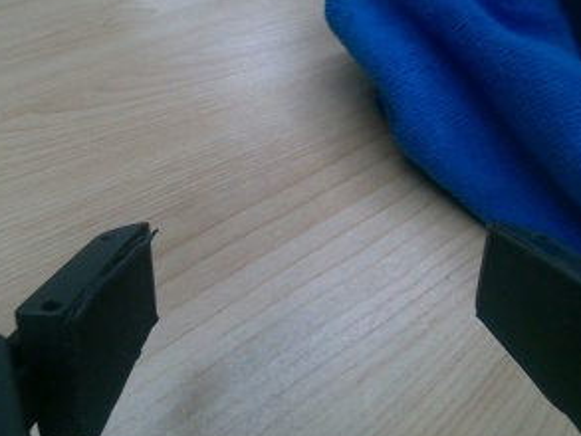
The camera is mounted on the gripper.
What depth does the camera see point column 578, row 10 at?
0.167 m
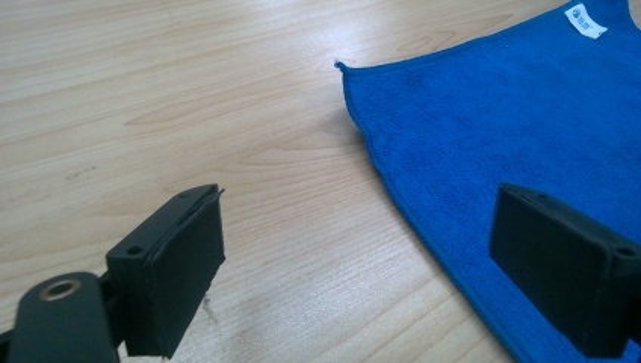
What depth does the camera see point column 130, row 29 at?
0.242 m
